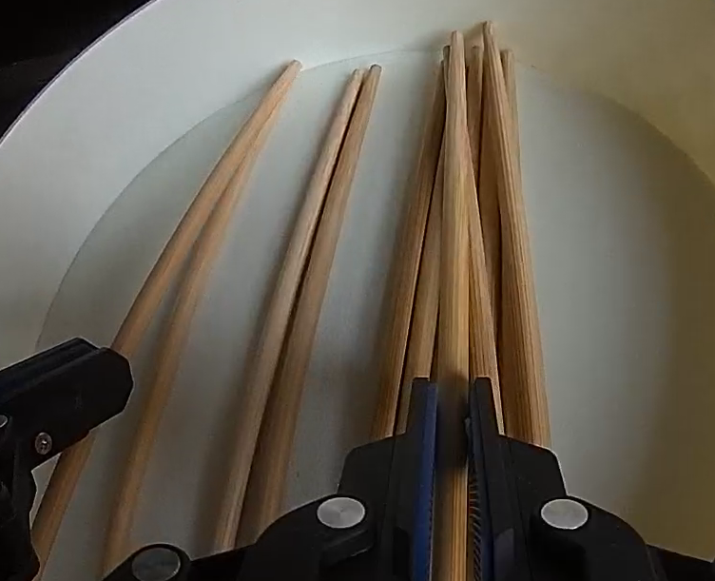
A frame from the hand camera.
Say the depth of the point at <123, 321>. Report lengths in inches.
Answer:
The depth is 7.9 inches.
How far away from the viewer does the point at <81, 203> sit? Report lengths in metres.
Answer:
Looks like 0.219 metres.
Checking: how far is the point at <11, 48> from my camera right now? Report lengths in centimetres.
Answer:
About 35.3 centimetres.
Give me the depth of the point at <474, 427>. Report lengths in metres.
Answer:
Somewhere near 0.103 metres.
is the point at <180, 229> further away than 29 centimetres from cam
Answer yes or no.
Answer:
No.
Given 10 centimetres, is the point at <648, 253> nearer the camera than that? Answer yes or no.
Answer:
No.
